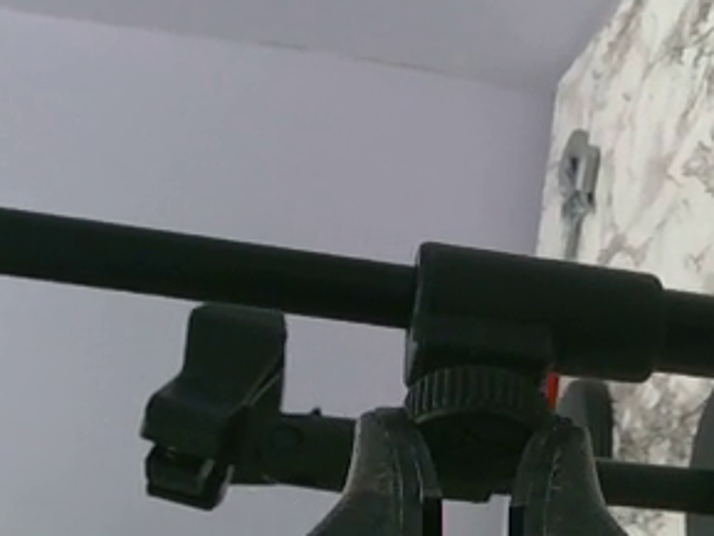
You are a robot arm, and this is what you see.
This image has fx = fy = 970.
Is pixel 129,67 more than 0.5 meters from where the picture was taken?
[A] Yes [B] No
[A] Yes
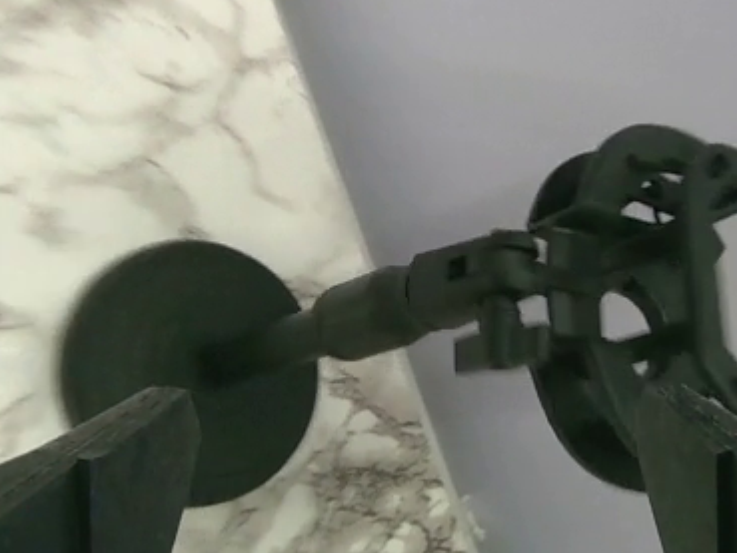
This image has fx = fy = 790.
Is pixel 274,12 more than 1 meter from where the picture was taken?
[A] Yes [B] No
[B] No
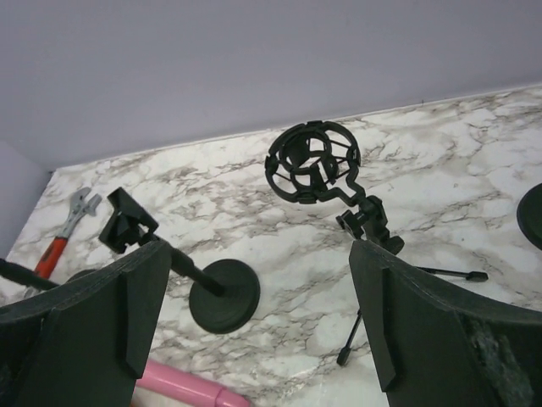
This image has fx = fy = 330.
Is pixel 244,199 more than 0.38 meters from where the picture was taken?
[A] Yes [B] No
[A] Yes
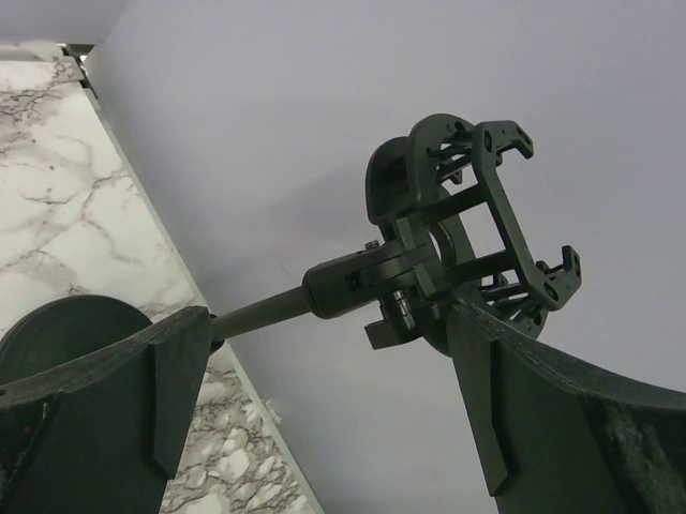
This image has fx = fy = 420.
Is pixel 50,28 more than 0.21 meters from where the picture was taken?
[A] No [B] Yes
[B] Yes
